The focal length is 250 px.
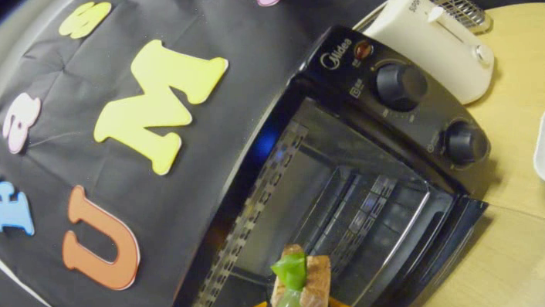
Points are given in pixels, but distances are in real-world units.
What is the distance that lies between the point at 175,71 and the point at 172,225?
1.478 feet

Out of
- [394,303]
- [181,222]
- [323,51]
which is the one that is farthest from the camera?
[181,222]

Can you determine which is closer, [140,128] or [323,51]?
[323,51]

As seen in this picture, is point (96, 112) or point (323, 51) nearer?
point (323, 51)

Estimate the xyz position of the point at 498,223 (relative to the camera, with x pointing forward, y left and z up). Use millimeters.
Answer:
(149, -210, -58)

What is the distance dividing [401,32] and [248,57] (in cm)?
42.2

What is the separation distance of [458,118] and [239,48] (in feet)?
1.799

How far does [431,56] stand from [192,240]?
644 mm

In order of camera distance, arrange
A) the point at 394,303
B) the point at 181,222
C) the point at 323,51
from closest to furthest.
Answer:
the point at 323,51 < the point at 394,303 < the point at 181,222

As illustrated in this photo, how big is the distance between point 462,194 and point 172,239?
0.626m

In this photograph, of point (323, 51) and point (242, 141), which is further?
point (242, 141)

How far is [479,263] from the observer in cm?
14.4

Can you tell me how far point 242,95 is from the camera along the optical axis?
0.579 meters

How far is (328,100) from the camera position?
0.476 feet

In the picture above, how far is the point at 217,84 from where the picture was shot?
1.906 ft

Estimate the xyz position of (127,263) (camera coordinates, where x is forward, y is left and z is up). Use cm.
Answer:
(55.2, 42.5, -32.5)

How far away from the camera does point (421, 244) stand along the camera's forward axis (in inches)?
6.69

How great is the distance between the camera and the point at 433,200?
18.3 cm

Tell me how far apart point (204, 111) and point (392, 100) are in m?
0.507

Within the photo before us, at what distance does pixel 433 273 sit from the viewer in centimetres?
15.5

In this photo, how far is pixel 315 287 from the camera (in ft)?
0.359

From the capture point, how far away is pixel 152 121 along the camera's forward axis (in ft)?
1.928

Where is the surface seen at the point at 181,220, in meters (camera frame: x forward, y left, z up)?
(0.571, 0.233, -0.182)
